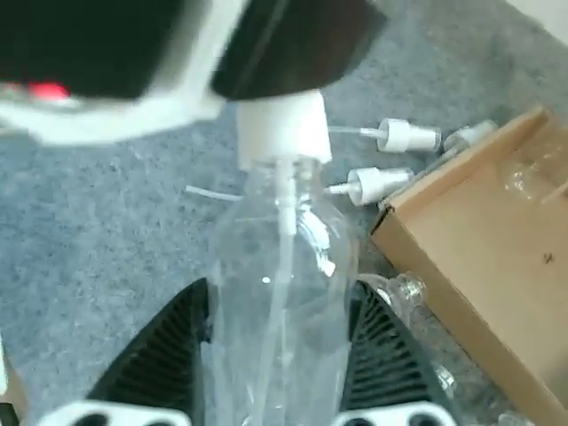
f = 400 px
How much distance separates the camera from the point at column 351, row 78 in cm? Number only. 32.8
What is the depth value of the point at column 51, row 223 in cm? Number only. 24.0
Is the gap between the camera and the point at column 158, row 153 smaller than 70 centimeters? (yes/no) yes
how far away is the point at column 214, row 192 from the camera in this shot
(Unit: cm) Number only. 26.3
